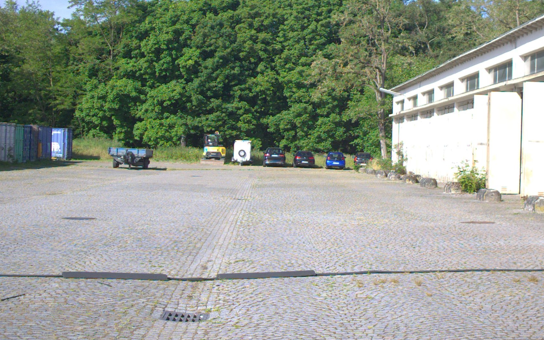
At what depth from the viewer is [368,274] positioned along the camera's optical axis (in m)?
13.7

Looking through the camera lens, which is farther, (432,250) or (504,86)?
(504,86)

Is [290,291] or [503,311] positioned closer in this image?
[503,311]

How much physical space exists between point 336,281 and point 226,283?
1345mm

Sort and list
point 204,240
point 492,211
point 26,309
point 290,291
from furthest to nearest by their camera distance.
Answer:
point 492,211 > point 204,240 > point 290,291 > point 26,309

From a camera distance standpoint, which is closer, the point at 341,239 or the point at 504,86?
the point at 341,239

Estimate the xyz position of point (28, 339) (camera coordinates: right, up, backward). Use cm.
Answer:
(-196, -136, -878)

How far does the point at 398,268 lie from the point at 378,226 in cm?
740

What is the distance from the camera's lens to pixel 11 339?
8718 millimetres

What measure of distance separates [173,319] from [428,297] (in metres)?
2.80

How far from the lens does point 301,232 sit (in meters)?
20.6

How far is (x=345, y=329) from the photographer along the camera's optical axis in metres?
9.56

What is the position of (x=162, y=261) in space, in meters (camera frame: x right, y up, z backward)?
(-1.49, -1.24, -14.80)

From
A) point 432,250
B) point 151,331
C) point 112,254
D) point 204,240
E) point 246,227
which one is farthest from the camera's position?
point 246,227

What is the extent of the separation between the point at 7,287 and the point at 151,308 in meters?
1.77

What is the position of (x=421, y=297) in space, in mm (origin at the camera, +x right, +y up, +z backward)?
(1614, -1363, -11731)

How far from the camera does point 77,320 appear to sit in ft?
32.1

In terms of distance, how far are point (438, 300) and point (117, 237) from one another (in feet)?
26.4

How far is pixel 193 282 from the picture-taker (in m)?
12.8

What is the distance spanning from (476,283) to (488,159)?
2856cm

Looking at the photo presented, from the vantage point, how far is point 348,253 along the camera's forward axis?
16.2m

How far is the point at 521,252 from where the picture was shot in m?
16.3

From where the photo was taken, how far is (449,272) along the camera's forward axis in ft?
45.4
